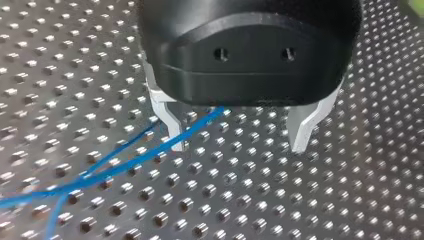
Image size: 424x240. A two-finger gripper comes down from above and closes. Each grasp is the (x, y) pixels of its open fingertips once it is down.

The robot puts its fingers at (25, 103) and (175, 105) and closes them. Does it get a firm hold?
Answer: No

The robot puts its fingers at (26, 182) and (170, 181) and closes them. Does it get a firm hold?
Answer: Yes

